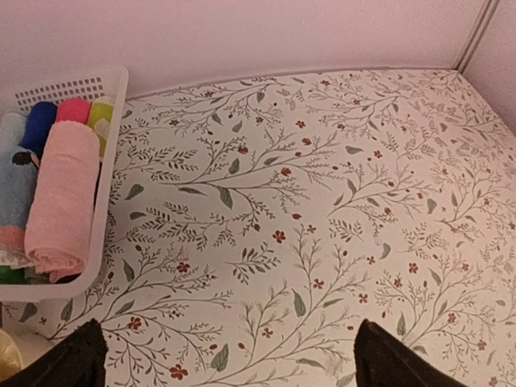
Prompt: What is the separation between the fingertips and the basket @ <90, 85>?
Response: Approximately 44.8 centimeters

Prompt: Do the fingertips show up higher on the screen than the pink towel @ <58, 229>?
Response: No

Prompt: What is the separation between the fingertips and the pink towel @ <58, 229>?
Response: Approximately 21.7 centimeters

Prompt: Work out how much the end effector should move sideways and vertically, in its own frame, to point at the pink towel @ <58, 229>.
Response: Left 15.6 centimeters, down 5.1 centimeters

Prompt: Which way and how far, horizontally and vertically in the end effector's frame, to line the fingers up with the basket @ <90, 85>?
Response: Left 21.9 centimeters, up 5.1 centimeters

